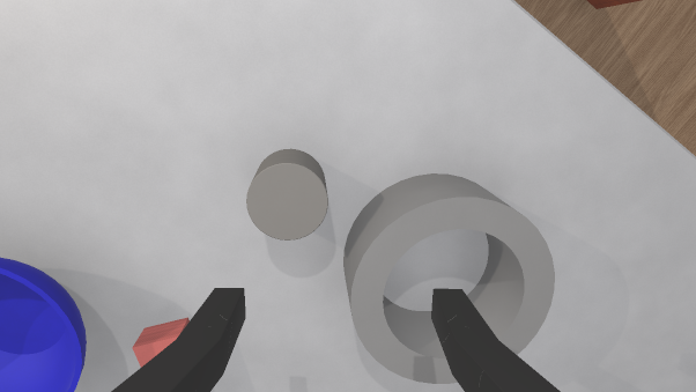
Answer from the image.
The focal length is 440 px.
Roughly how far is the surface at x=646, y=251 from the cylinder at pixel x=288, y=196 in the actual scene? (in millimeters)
Approx. 241 millimeters.
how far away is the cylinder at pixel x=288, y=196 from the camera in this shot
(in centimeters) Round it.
Approx. 21 centimeters.
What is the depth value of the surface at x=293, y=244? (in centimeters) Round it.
Approx. 26 centimeters.
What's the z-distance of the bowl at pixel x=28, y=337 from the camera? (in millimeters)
Approx. 260 millimeters.
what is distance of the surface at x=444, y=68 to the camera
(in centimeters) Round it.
Approx. 24 centimeters.
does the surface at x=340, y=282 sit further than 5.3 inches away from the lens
Yes.
